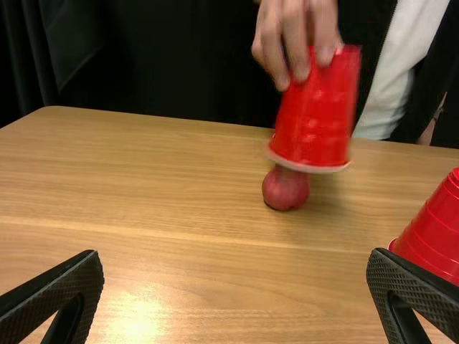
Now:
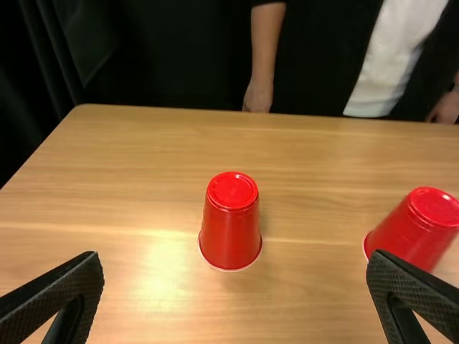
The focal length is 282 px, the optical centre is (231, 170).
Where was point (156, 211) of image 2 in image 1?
[120, 205]
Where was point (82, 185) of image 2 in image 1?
[28, 173]
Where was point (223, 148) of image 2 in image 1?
[210, 151]
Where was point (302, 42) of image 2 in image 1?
hidden
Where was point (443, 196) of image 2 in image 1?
out of view
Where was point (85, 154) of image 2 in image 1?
[43, 145]
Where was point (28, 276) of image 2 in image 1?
out of view
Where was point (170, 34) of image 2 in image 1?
[161, 41]
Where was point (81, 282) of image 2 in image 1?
on the gripper
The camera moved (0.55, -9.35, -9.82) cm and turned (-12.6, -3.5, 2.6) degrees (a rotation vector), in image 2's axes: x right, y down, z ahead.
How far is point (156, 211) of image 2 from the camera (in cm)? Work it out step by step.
Same point in image 1: (120, 205)
Lens distortion: small
Corrected for the turn = (120, 205) rotated by (12.6, 3.5, -2.6) degrees = (140, 147)
Shift in y = 147 − 211 = -64 px
Pixels from centre = 147 − 170 = -23 px
Depth = (focal length × move down − pixels from centre × move ahead) / shift = (282 × (-9.35) − (-23) × (-9.82)) / (-64) = (-2636.7 − 225.86) / (-64) = -2862.56 / (-64) = 44.7 cm
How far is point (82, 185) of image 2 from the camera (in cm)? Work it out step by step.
Same point in image 1: (28, 173)
Lens distortion: small
Corrected for the turn = (28, 173) rotated by (12.6, 3.5, -2.6) degrees = (49, 120)
Shift in y = 120 − 185 = -65 px
Pixels from centre = 120 − 170 = -50 px
Depth = (focal length × move down − pixels from centre × move ahead) / shift = (282 × (-9.35) − (-50) × (-9.82)) / (-65) = (-2636.7 − 491) / (-65) = -3127.7 / (-65) = 48.1 cm
